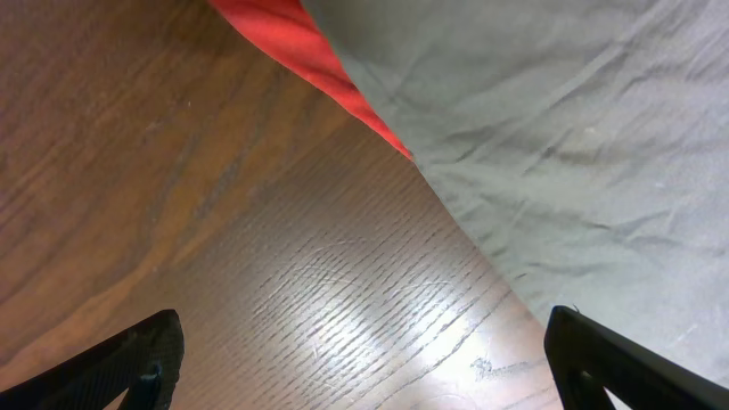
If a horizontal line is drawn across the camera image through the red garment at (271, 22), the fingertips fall below it.
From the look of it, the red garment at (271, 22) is 18 centimetres from the camera.
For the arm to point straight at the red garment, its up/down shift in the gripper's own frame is 8 centimetres up.
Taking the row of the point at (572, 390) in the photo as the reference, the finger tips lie above it.
